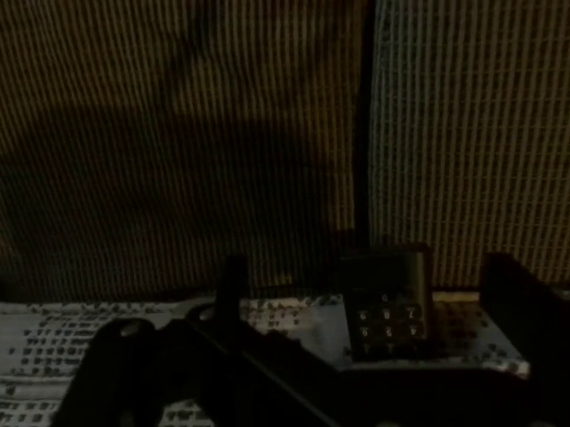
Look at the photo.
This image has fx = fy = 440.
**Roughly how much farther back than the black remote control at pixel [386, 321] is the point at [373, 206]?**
About 4.3 cm.

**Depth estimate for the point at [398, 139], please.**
It's 25.7 cm away.

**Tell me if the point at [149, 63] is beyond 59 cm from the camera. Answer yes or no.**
no

